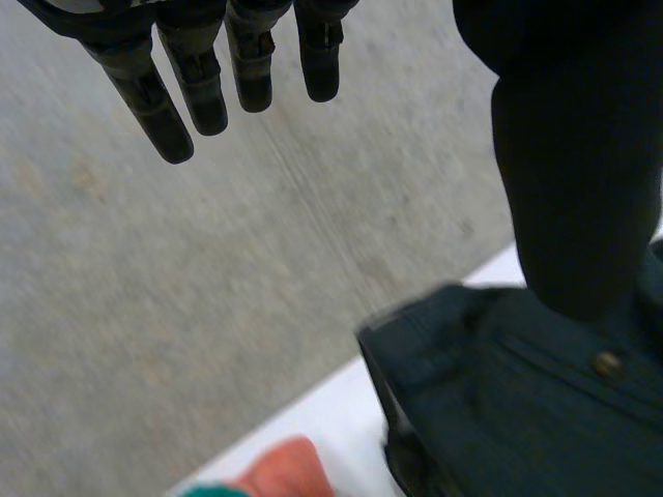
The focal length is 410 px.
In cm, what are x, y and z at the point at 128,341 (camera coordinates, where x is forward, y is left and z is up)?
(53.0, 26.7, -11.7)

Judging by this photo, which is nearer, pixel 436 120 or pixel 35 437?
pixel 35 437

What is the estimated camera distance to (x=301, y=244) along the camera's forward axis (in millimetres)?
601

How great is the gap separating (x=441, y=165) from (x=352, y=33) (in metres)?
0.25

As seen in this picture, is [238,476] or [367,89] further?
[367,89]

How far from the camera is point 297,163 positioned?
59.8 cm

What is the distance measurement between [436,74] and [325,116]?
8.27 inches

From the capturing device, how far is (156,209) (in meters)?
0.54

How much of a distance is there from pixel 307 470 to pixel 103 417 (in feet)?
1.01

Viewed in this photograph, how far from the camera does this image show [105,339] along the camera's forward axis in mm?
522

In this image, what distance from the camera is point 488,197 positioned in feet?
2.30

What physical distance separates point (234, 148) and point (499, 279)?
17.64 inches

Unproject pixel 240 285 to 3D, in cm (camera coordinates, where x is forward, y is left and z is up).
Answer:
(57.4, 12.9, -4.7)

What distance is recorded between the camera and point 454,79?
677mm

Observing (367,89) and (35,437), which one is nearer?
(35,437)

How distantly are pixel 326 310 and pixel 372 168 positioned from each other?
23.0 cm

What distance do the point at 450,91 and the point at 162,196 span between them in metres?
0.48

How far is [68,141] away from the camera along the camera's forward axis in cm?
50.6

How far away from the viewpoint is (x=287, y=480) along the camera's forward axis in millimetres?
372

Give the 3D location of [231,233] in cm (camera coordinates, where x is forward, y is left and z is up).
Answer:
(56.9, 14.1, 2.6)

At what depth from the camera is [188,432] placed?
555 millimetres
